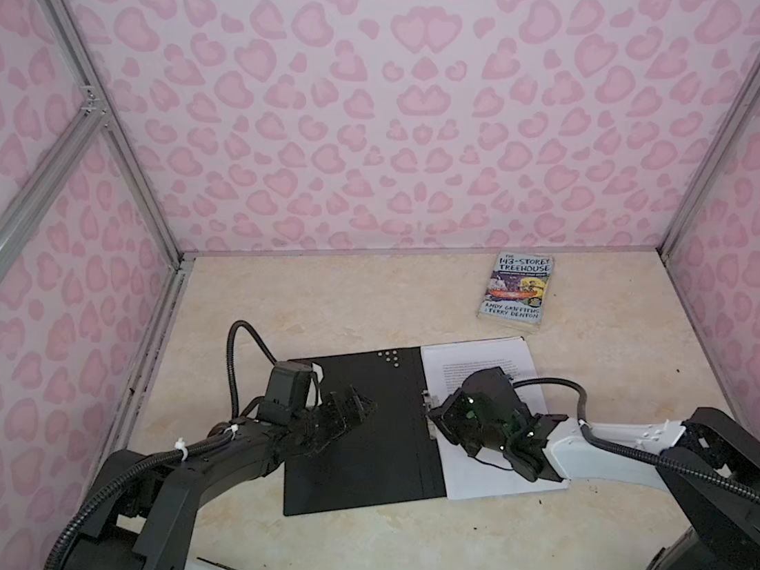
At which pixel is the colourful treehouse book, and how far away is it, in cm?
(516, 295), 112.1 cm
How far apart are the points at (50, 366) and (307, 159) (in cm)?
60.1
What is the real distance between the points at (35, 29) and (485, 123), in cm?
77.7
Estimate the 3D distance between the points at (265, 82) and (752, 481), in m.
0.93
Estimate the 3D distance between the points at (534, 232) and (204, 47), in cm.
80.3
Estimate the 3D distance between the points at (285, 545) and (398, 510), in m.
0.19
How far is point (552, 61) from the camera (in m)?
0.93
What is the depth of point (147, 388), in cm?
103.1
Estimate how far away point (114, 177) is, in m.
1.03
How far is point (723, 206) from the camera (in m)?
1.07
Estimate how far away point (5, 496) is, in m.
0.75
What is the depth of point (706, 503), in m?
0.46
